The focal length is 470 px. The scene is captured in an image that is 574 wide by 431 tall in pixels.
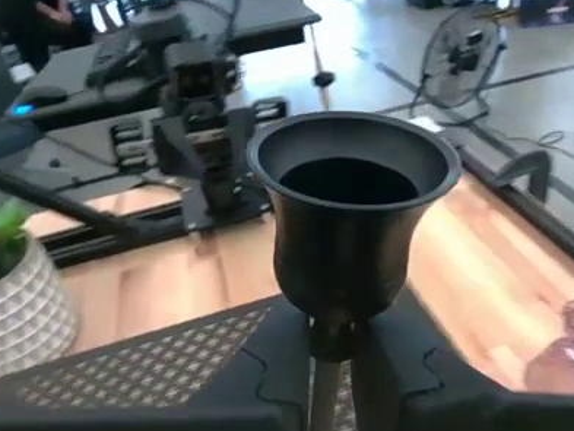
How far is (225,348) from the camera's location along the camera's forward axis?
33.1 cm

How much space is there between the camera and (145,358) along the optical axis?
33.3cm

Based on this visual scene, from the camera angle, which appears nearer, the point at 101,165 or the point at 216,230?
the point at 216,230

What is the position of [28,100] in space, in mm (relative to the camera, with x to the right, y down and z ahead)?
(-613, -273, 1110)

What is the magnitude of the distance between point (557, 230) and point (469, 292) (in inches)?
5.62

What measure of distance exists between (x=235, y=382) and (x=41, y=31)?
402.6 centimetres

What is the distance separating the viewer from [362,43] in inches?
164.57

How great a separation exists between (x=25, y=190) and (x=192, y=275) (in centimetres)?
23.9

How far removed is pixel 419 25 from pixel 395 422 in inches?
188.51

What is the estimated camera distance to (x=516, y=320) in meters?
0.479

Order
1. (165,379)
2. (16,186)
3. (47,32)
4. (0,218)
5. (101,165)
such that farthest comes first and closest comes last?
(47,32), (101,165), (16,186), (0,218), (165,379)

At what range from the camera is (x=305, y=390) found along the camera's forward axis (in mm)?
62

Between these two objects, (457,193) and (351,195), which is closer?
(351,195)

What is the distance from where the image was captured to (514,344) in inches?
17.96

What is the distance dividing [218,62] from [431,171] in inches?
16.07

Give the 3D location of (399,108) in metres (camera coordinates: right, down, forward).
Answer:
(0.698, -0.660, 2.965)

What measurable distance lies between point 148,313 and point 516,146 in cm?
230.2

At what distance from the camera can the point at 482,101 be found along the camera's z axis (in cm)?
283.3

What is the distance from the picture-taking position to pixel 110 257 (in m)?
0.675

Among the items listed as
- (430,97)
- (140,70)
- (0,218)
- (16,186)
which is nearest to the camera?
(0,218)

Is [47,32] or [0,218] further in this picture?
[47,32]

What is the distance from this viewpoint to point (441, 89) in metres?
2.681

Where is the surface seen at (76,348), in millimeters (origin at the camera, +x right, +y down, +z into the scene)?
(-244, 154, 538)
